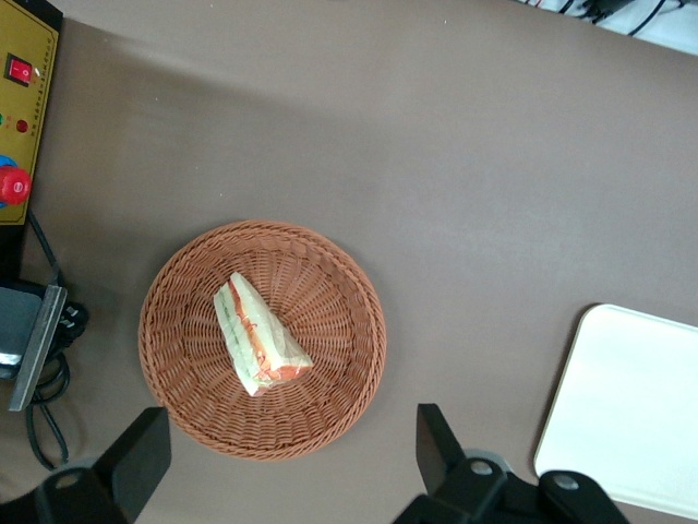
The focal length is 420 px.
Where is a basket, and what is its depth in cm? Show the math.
Location: (328, 405)
Endpoints: (190, 241), (336, 437)
Size in pixels = √((336 - 190)² + (437 - 241)²) = 244 px
True size ≈ 29.4 cm
Depth = focal length · true size / size in pixels = 420 · 29.4 / 244 = 50.6 cm
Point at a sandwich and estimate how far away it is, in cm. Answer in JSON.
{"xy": [259, 335], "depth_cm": 45.2}
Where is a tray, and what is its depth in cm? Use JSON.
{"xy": [633, 415], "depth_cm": 58.6}
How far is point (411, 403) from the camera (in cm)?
57.2
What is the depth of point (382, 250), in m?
0.549
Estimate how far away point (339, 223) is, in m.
0.543
